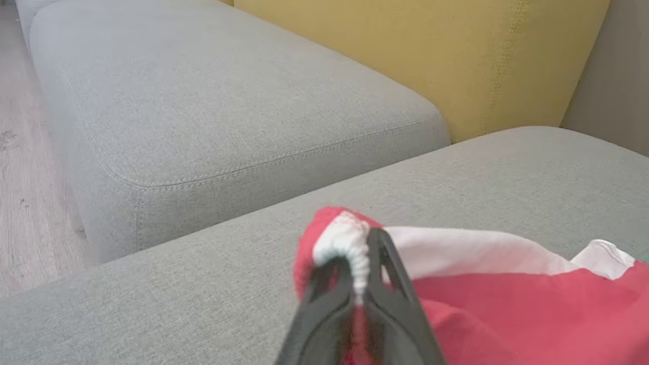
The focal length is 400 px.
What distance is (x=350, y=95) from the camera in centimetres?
66.2

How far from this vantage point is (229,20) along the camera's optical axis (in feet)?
3.49

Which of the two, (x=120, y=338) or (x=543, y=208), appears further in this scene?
(x=543, y=208)

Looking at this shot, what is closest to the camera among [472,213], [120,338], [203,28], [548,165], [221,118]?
[120,338]

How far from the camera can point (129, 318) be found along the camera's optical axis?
9.86 inches

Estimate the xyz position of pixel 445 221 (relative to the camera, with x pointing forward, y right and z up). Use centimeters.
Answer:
(34.6, 10.7, -3.4)

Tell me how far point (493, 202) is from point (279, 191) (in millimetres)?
265

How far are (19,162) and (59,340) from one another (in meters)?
1.13

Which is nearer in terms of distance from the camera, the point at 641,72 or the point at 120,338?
the point at 120,338

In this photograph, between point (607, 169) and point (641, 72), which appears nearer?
point (607, 169)

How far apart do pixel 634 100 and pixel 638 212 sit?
522 millimetres

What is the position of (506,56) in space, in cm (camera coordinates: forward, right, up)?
(66.3, 30.9, 21.4)

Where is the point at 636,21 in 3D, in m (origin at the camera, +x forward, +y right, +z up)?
(0.729, 0.604, 0.315)

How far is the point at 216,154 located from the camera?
0.51 m

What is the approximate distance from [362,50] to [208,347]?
813 millimetres

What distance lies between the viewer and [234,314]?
0.25 meters

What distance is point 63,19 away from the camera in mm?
1019

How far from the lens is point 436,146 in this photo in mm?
689

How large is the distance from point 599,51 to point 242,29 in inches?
31.17

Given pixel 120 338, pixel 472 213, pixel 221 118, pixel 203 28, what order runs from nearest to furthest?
pixel 120 338 < pixel 472 213 < pixel 221 118 < pixel 203 28

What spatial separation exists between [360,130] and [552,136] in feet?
0.90

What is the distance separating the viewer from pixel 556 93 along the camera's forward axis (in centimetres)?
77.3

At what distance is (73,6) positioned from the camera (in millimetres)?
1122
